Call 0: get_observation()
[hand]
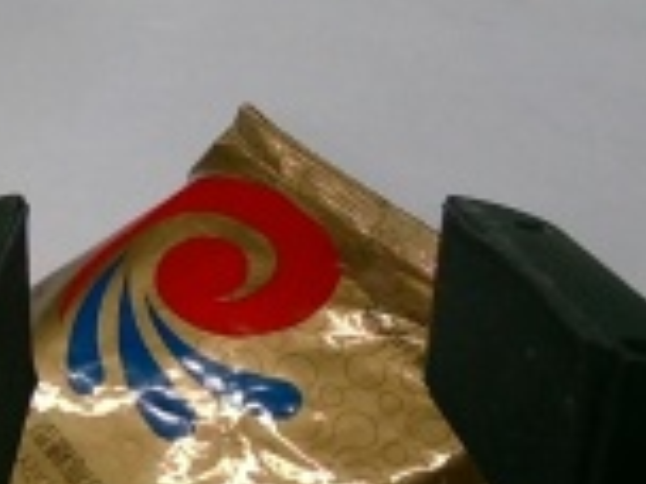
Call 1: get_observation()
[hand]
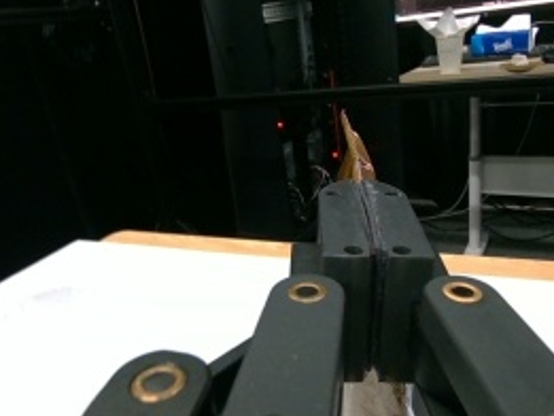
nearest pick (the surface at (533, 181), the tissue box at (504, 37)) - The tissue box at (504, 37).
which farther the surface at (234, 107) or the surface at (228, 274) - The surface at (234, 107).
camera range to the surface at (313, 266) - 91 millimetres.
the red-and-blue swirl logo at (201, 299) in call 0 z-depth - 164 millimetres.
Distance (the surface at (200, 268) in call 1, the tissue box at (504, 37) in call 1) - 1118 millimetres.
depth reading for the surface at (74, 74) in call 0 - 257 millimetres.
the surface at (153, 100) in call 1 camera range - 1583 millimetres.
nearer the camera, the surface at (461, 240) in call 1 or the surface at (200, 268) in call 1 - The surface at (200, 268) in call 1.
